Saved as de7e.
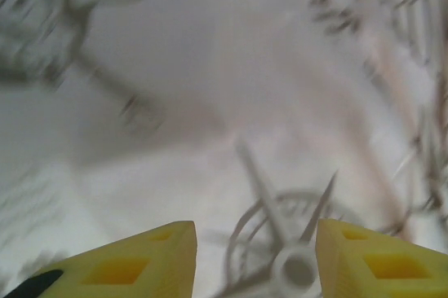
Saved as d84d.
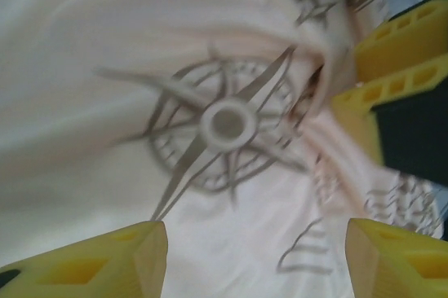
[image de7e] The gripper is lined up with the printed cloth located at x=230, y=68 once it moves 0.5 in to the left and 1.0 in up.
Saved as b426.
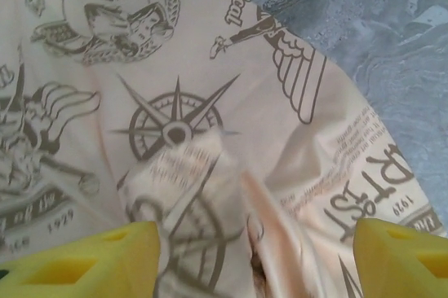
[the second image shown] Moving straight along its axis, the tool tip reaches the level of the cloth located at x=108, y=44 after 3.0 in.
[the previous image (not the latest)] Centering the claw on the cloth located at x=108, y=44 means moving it 2.6 in to the left and 1.5 in up.
